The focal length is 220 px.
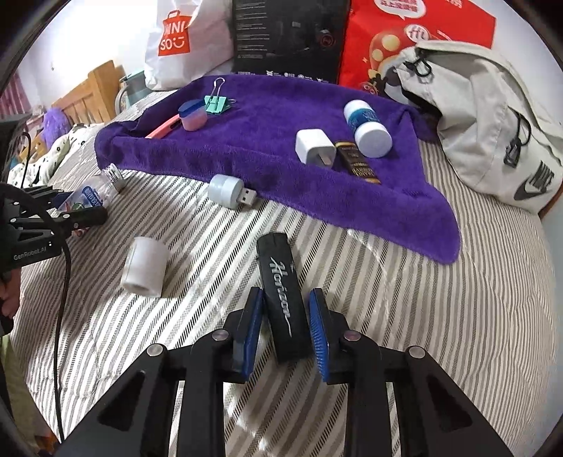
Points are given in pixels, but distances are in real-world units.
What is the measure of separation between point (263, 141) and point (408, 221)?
0.159 m

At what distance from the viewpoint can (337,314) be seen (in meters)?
0.094

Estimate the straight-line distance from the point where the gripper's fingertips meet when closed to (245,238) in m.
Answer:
0.050

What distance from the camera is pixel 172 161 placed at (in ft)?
0.546

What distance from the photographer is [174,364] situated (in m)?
0.061

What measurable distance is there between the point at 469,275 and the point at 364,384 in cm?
15.6

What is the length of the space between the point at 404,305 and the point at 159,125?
0.337m

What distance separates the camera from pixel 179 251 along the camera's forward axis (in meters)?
0.141

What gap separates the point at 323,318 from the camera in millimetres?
89

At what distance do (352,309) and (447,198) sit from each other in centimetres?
16.7

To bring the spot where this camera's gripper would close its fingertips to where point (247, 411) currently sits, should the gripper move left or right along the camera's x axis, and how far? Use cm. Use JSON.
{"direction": "left", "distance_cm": 2.2}

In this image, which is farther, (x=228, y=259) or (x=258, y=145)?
(x=258, y=145)

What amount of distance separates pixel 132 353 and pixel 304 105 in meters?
0.326

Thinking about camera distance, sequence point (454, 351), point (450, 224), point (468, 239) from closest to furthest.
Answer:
1. point (454, 351)
2. point (450, 224)
3. point (468, 239)

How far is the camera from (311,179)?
136 millimetres

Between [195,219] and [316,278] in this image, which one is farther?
[195,219]

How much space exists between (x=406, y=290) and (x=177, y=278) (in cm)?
15.4

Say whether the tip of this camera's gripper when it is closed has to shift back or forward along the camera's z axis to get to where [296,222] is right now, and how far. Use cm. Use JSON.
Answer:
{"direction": "forward", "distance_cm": 2.7}

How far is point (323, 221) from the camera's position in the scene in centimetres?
15.7

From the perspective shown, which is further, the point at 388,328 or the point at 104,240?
the point at 104,240

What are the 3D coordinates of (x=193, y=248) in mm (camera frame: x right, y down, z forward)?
(-66, 6, 143)

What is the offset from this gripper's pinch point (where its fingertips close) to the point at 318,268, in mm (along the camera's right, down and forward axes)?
(20, -17, 8)

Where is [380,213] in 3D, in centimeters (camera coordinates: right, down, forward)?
(6.3, -1.7, 13.4)

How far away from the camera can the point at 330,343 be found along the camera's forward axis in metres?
0.074

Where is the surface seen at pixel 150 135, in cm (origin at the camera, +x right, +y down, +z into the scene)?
(-16.7, -12.8, 20.6)

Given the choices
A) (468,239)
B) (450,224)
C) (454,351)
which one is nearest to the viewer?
(454,351)

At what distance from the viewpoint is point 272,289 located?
4.59 inches
